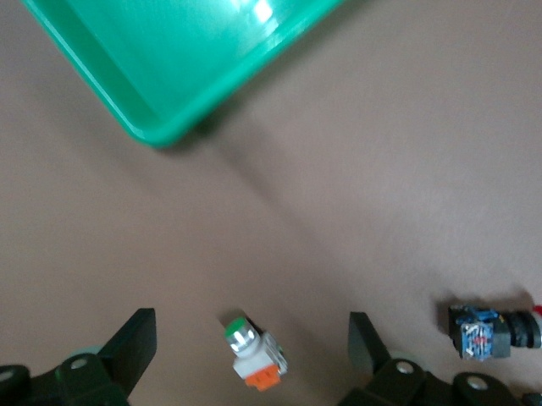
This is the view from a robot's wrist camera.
Operator: Need depth of the spot at pixel column 428, row 245 from the camera. [centimeters] Answer in a sentence.
Robot: It's about 27.7 centimeters away.
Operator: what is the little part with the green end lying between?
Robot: the two black gripper fingers
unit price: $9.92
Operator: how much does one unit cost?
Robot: $9.92
Operator: How far off is the pale grey orange-block button at pixel column 254, row 359 from whoever took this picture? [centimeters] Tell me briefly.
Robot: About 29.1 centimeters.
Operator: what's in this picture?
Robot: a robot gripper's black fingers are over a plain greyish-beige surface with a green tray at the top and two small switch-like parts near the bottom.
Operator: Estimate how far from the lens the spot at pixel column 490, row 67 is. [centimeters] Answer in a sentence.
Robot: The camera is 23.8 centimeters from the spot at pixel column 490, row 67.
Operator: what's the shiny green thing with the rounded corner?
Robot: it looks like a plastic tray.
